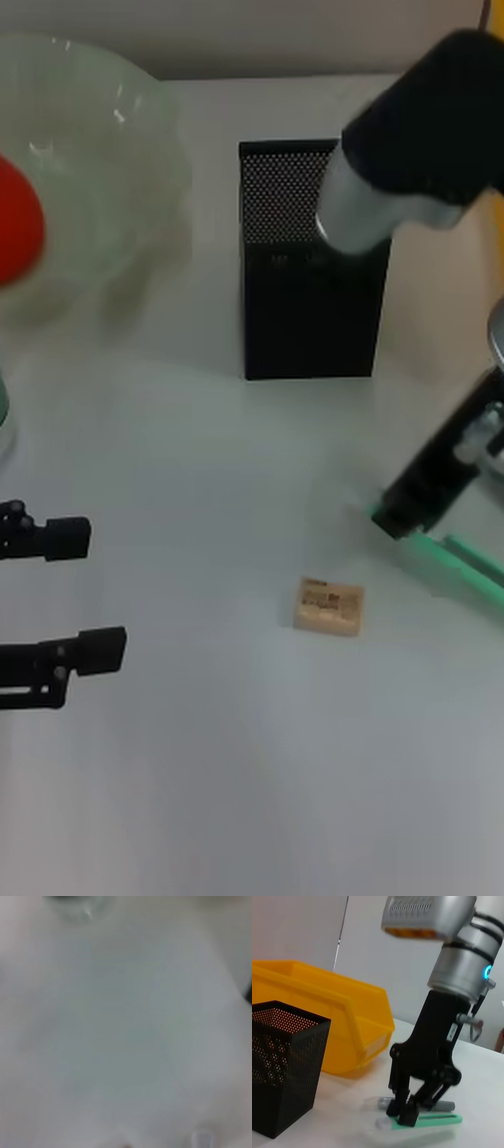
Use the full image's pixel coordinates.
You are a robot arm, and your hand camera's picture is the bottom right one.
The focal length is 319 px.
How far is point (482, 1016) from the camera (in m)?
2.631
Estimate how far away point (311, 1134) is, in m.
0.326
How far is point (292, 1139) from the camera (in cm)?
31.1
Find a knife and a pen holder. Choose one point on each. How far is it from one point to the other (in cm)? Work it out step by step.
Knife: at (440, 1120), depth: about 38.5 cm
Pen holder: at (277, 1064), depth: about 28.7 cm
Difference in the image plane: about 17.7 cm
Depth difference = 38.5 - 28.7 = 9.8 cm
Straight-line distance = sqrt(difference in the image plane^2 + depth difference^2) = sqrt(17.7^2 + 9.8^2) = 20.2 cm
